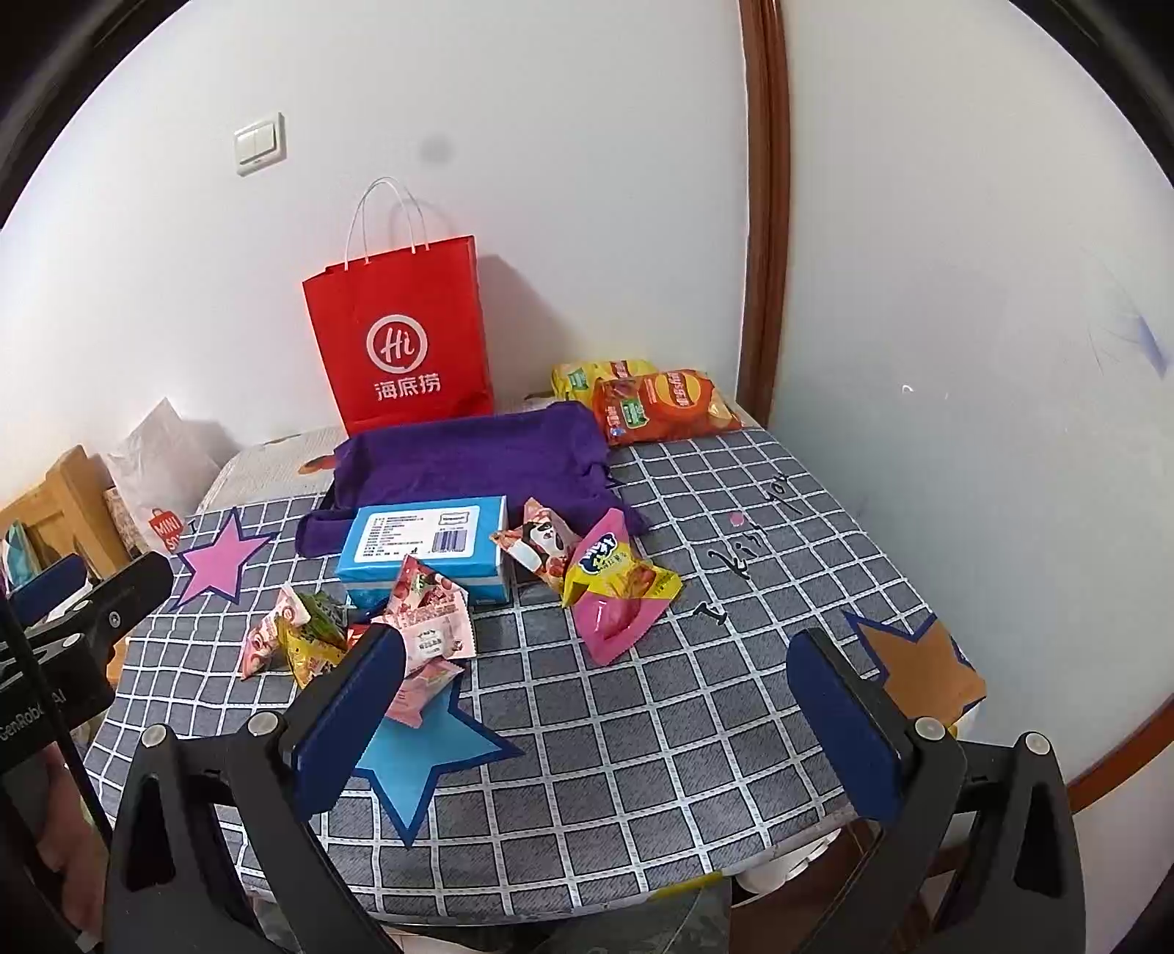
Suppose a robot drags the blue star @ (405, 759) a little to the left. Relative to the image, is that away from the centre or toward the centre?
away from the centre

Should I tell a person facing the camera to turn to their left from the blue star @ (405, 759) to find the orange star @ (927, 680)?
yes

